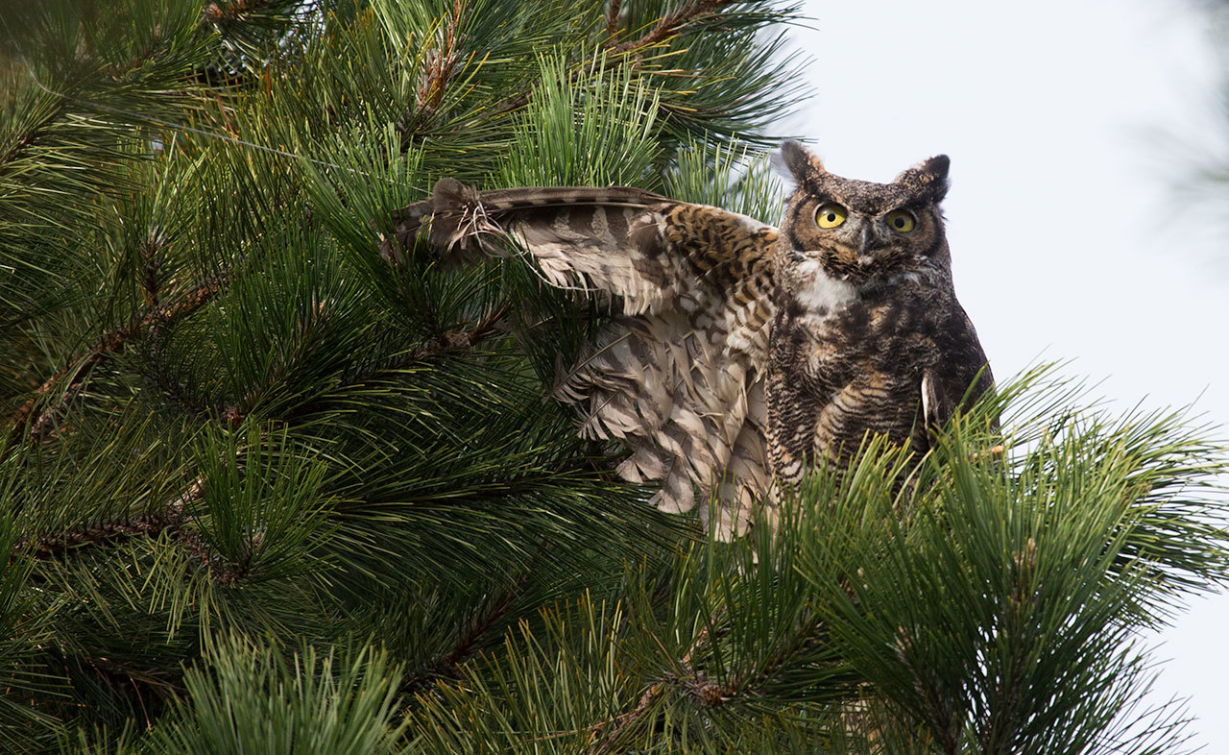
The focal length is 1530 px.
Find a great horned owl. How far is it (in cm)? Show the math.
Pixel: (738, 319)
Edge pixels: (385, 250), (984, 363)
Size in the image = sqrt((984 - 385)^2 + (363 - 250)^2) = 610 px
True size: about 49.0 cm
Depth = focal length * true size / size in the image = 1530 * 49.0 / 610 = 122.9 cm
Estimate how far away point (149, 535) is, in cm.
110.3
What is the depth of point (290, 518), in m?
0.996
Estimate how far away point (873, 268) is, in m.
1.242
